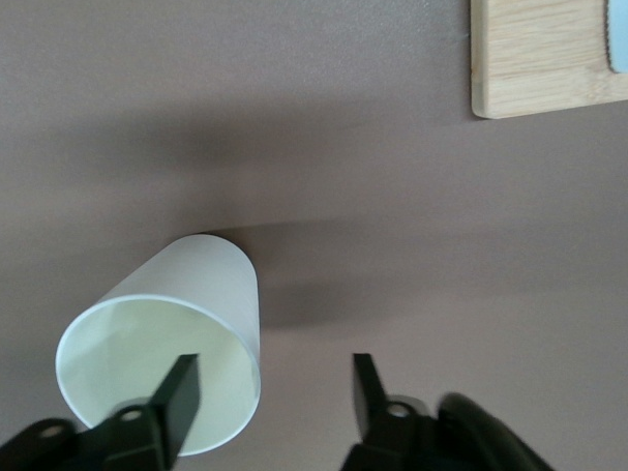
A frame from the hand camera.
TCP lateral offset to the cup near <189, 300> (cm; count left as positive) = +2.7
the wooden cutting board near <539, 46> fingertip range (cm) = 17.5
